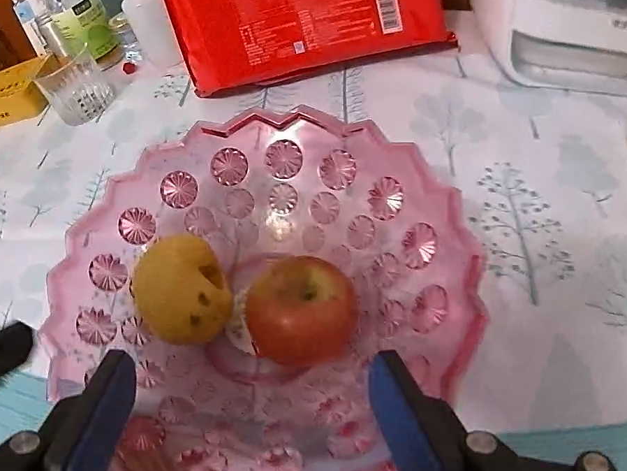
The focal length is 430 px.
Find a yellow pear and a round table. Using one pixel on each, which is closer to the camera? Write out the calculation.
Yellow pear: pixel (181, 291), depth ≈ 25.1 cm
Round table: pixel (565, 379), depth ≈ 21.3 cm
Compare the depths: 21.3 < 25.1
Answer: round table
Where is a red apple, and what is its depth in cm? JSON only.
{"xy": [301, 309], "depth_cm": 23.8}
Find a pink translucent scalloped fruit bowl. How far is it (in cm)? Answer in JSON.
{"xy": [285, 169], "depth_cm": 31.7}
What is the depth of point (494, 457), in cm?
6.5
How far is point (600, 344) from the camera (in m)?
0.21
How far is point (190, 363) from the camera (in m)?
0.28
